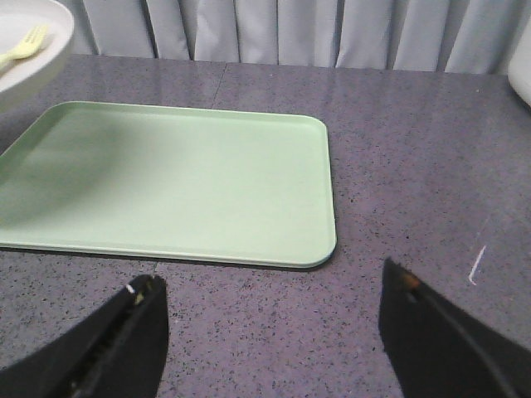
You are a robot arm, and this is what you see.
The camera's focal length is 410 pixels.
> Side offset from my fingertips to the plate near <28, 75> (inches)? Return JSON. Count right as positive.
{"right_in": -7.8}
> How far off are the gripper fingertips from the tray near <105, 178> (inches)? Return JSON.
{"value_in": 15.2}
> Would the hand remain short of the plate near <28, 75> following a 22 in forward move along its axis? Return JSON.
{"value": false}
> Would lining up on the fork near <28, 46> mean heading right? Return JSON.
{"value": false}
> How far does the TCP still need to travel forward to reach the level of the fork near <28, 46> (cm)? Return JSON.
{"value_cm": 31.6}
